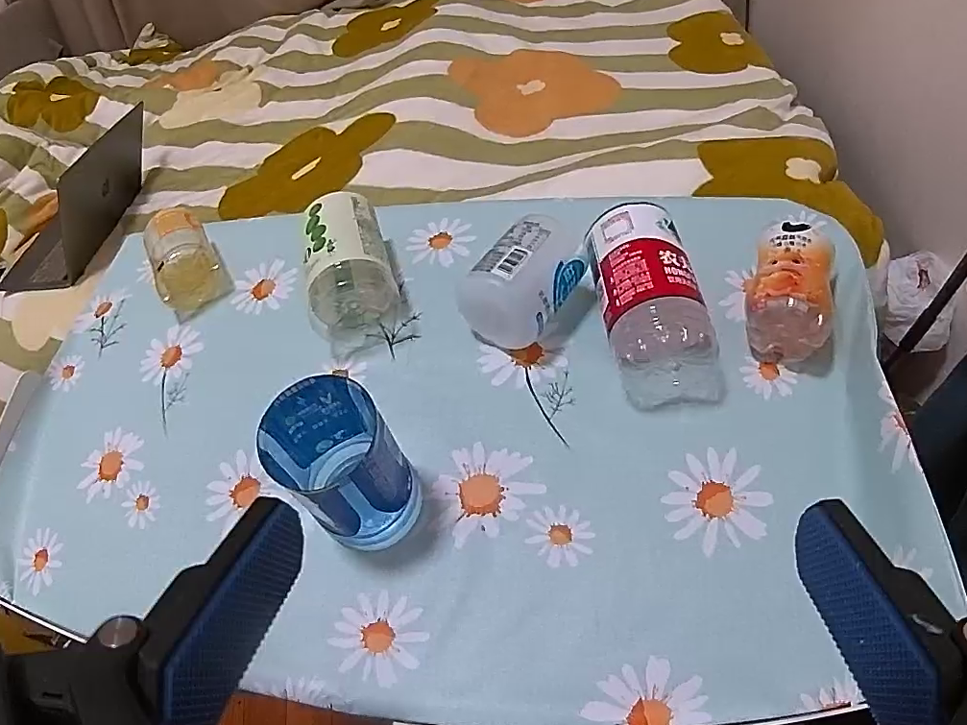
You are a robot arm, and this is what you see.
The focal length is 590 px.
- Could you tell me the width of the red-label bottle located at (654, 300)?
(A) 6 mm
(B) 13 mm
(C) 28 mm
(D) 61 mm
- D
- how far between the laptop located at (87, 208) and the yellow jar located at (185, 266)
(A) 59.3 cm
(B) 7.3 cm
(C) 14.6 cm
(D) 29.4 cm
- A
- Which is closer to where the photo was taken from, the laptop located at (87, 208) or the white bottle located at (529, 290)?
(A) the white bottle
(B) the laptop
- A
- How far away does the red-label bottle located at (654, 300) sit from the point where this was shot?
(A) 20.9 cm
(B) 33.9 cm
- B
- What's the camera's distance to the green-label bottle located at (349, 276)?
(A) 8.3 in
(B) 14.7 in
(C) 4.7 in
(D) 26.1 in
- B
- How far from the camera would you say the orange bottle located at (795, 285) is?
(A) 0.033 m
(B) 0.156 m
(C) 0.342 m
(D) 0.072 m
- C
